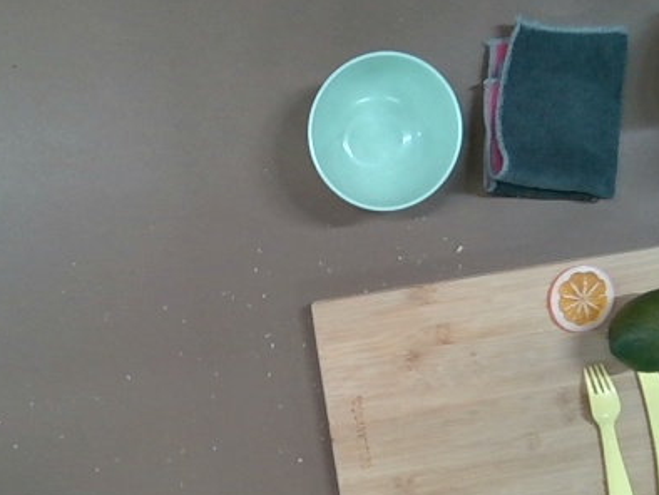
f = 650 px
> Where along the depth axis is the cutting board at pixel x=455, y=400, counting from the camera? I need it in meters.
0.571 meters.
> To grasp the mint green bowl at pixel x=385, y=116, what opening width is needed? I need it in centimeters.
11.9 centimeters.
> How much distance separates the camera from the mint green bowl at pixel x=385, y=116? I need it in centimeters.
53.1 centimeters.
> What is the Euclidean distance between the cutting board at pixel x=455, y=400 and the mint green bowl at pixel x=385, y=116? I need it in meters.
0.251 meters.
